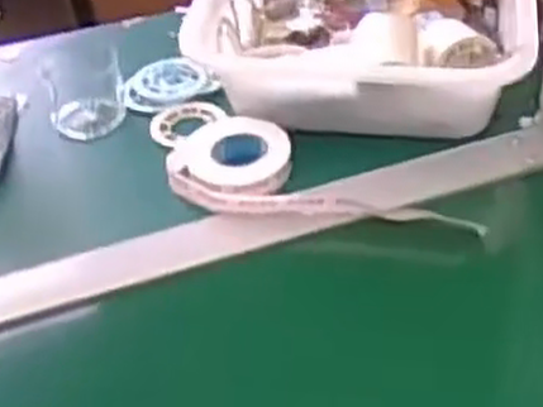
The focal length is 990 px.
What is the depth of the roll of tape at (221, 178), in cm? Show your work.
Edges: (165, 164), (291, 164)
Real size ~ 9.3 cm
Size in pixels = 291 - 165 = 126 px
Distance = focal length * real size / size in pixels = 990 * 9.3 / 126 = 73.1 cm
